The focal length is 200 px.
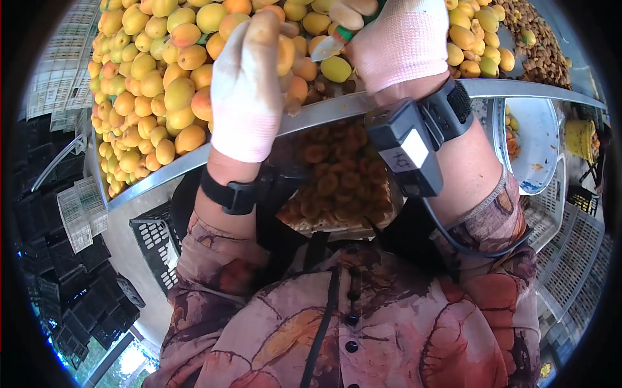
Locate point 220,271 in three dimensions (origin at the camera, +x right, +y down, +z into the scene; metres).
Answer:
(-0.108, 0.092, 0.197)

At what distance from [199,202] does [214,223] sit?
0.03 m

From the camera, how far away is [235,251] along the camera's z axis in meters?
0.20

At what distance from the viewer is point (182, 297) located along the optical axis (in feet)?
0.58

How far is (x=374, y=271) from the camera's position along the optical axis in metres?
0.21

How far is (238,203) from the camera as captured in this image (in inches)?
6.95

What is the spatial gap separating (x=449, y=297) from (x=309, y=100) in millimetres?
276

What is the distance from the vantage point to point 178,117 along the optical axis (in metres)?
0.22

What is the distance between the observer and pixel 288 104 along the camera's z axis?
7.80 inches

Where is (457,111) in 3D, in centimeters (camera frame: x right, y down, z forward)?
(9.3, -5.2, 9.7)

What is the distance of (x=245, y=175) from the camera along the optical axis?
16.9cm

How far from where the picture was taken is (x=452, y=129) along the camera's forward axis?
10.7 centimetres

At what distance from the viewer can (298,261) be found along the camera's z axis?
0.31 m

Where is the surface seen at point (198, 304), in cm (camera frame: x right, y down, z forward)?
(-13.1, 12.8, 16.9)

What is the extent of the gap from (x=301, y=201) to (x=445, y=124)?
39.6 centimetres
